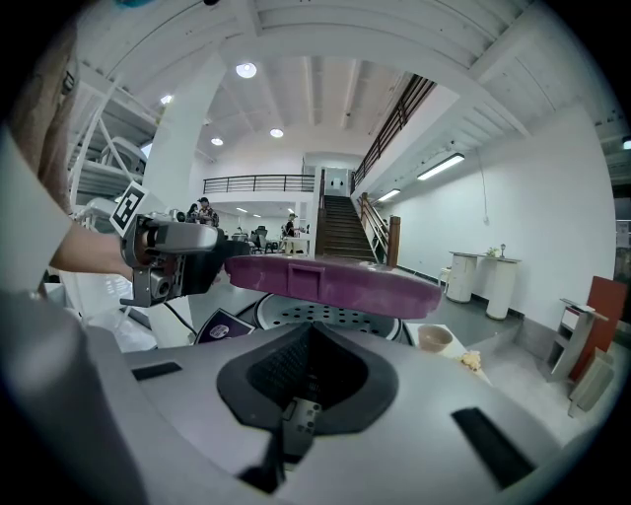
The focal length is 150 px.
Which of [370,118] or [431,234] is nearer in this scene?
[431,234]

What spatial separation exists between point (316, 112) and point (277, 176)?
3380mm

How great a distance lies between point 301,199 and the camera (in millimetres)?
6456

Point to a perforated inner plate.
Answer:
[330,317]

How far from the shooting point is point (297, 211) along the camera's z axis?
250.09 inches

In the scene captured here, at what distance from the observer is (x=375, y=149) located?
360.6 centimetres

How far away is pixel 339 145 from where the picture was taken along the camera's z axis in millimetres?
6250

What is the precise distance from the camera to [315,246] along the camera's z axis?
8.421 feet

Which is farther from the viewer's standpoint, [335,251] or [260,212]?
[260,212]

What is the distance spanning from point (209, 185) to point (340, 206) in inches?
264.53

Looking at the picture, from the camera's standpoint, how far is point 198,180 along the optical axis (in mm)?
5889

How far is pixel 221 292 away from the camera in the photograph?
75.51 inches

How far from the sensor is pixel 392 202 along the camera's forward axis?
189.41 inches

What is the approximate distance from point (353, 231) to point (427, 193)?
216.2 cm

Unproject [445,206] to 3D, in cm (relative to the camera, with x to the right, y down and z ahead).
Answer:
(272.7, -91.9, 249.2)

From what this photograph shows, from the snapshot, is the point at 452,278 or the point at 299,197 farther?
the point at 299,197

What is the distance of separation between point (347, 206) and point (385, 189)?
1.483 metres

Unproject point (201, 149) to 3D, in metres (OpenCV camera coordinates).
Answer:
(-5.773, -5.105, 5.574)
